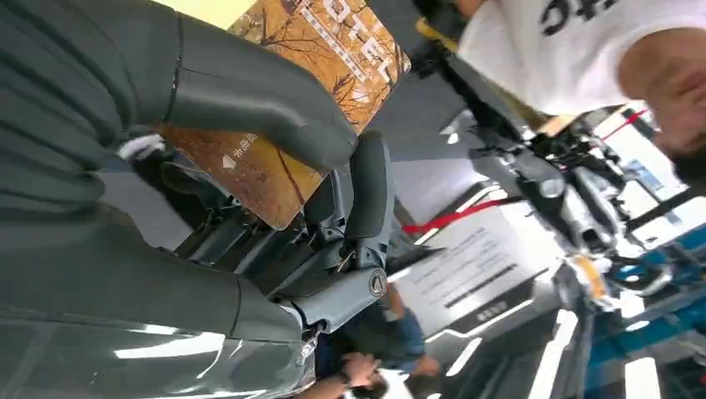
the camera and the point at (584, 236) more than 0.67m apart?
Yes

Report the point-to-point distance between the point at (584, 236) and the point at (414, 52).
~1.32m

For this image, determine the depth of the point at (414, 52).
About 2.08m from the camera.

